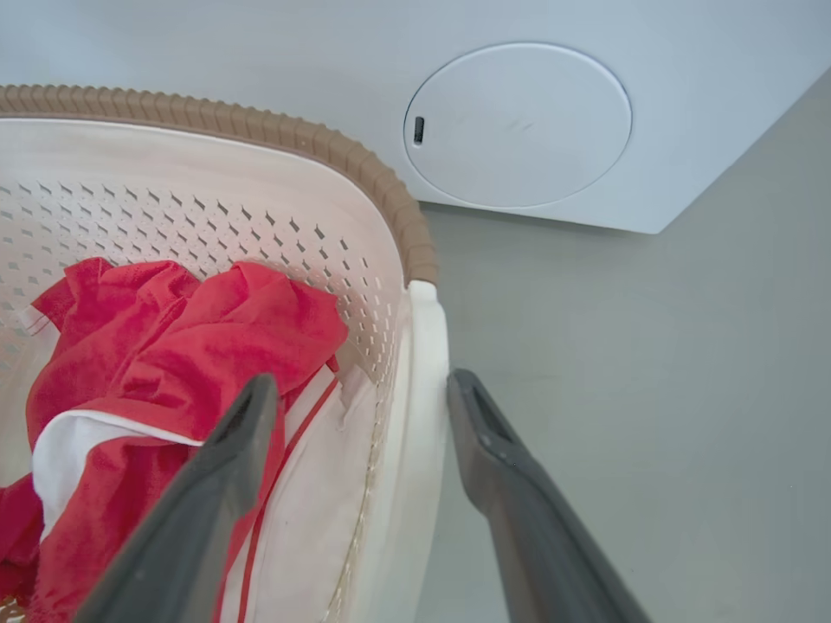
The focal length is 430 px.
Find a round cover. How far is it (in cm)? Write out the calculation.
Location: (518, 125)
Endpoints: (406, 125), (631, 125)
Size in pixels = 631 - 406 = 225 px
Actual size ≈ 10.0 cm
Distance from the camera = focal length * actual size / size in pixels = 430 * 10.0 / 225 = 19.1 cm
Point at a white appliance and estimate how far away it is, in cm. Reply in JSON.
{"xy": [710, 105], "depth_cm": 16.7}
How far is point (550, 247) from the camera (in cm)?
27.3
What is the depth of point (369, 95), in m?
0.200
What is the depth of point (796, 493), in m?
0.214
